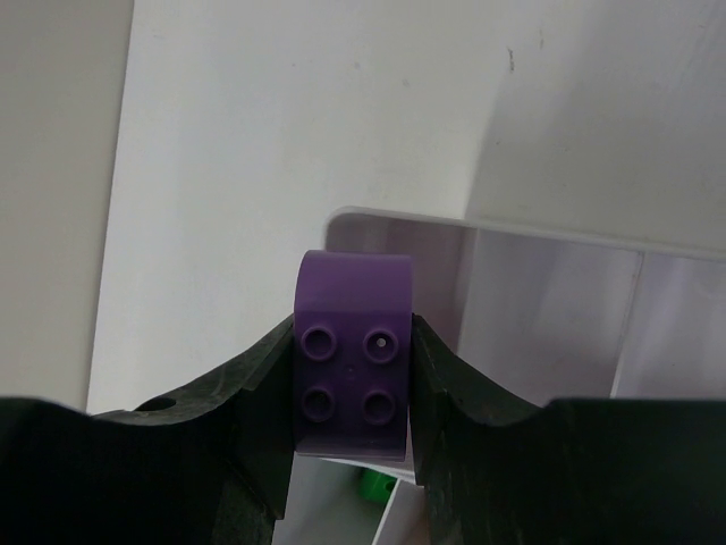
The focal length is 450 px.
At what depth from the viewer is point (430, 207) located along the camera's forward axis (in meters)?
0.278

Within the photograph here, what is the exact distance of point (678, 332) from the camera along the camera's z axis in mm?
215

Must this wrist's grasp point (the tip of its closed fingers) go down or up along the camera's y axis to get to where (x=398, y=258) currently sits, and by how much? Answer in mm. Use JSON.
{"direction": "up", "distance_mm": 22}

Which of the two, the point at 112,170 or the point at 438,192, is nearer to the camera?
the point at 438,192

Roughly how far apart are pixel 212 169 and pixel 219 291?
104mm

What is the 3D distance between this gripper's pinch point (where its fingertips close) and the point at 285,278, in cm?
20.7

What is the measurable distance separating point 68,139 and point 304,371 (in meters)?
0.421

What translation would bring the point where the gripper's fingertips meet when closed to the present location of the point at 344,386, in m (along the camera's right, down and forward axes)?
(-0.002, 0.014, -0.025)

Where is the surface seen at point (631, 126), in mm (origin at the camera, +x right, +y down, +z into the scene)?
(128, -70, 218)

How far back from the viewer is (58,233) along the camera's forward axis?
17.25 inches

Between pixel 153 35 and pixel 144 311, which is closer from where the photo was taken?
pixel 153 35

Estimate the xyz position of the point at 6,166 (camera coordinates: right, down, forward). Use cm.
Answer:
(-31.7, -8.9, 38.0)

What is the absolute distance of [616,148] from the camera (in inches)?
8.74

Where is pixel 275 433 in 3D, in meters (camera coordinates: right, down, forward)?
(-0.022, 0.037, 0.101)

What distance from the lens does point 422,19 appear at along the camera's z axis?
26.7 cm

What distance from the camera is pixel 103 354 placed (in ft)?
1.644

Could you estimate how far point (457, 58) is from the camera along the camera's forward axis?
0.849 ft

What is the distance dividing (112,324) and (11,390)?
0.379 ft

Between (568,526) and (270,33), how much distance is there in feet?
1.201

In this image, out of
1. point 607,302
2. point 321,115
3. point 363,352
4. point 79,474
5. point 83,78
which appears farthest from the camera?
point 83,78

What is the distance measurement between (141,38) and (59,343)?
33.2 centimetres

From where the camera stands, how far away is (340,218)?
153 mm

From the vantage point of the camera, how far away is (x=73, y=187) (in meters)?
0.433

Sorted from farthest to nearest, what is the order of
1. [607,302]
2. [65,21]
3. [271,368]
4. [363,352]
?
[65,21] → [607,302] → [363,352] → [271,368]

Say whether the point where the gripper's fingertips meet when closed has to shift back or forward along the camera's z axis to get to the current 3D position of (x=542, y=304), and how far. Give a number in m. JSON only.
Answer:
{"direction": "forward", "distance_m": 0.098}

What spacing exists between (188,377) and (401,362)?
1.182 ft

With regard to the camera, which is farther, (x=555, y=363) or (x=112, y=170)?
(x=112, y=170)
